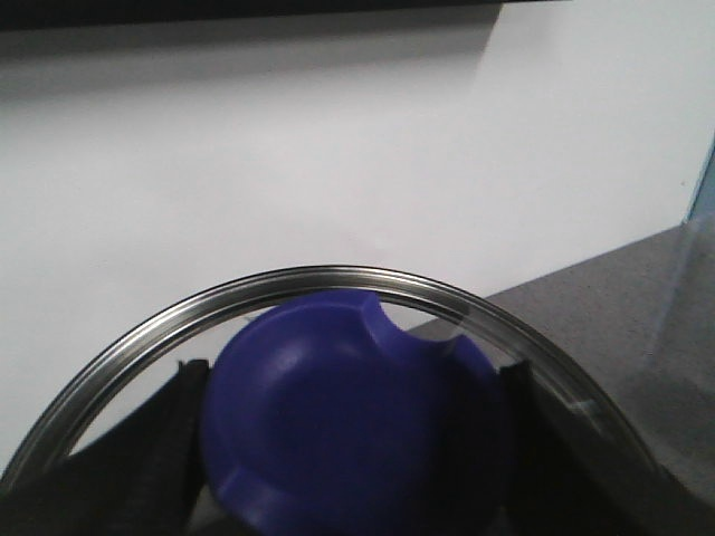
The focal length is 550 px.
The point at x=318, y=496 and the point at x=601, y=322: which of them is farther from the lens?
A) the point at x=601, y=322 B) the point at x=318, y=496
A
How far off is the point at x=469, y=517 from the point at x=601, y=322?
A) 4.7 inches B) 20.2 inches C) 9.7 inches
B
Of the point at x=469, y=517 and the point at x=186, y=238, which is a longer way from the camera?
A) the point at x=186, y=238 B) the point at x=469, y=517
A
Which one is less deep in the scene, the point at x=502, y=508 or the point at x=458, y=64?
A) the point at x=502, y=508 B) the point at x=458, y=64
A
